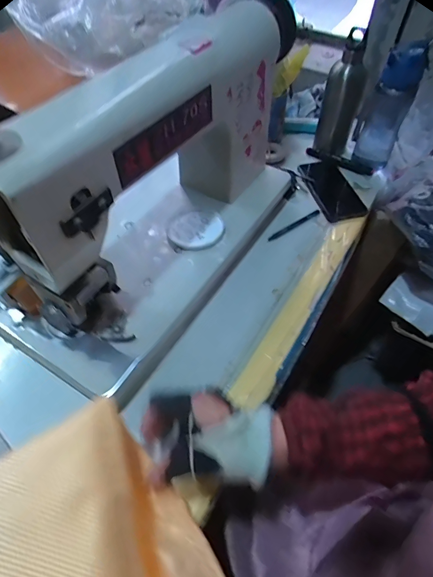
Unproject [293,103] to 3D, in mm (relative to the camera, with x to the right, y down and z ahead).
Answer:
(190, -459, 893)

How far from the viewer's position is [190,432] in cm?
33.2

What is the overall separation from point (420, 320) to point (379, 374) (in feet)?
2.086

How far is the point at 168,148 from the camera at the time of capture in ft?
1.331

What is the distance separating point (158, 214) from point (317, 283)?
0.923 ft

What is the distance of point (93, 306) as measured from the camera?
1.607 ft

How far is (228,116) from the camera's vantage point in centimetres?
48.7

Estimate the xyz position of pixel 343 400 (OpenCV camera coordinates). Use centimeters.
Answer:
(12.3, 10.8, 34.9)

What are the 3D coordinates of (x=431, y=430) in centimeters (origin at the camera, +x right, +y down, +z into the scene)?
(19.0, 12.6, 31.8)

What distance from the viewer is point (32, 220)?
11.77 inches

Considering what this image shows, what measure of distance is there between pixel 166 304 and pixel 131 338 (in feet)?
0.220

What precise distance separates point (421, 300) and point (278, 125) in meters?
0.478

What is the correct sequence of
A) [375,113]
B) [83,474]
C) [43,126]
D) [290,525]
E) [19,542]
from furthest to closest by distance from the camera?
[375,113]
[290,525]
[43,126]
[83,474]
[19,542]

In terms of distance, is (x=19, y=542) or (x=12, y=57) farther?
(x=12, y=57)

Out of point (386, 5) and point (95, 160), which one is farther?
point (386, 5)

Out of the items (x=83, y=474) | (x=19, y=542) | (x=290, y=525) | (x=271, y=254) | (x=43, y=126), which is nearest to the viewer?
(x=19, y=542)

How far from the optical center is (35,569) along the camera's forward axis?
0.770 ft

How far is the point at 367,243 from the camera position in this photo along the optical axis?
813mm

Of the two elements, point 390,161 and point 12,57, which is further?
point 12,57

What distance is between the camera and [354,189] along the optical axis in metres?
0.716

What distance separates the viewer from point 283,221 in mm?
659

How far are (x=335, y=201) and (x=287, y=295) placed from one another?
400mm

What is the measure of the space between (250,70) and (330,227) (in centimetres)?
29.6
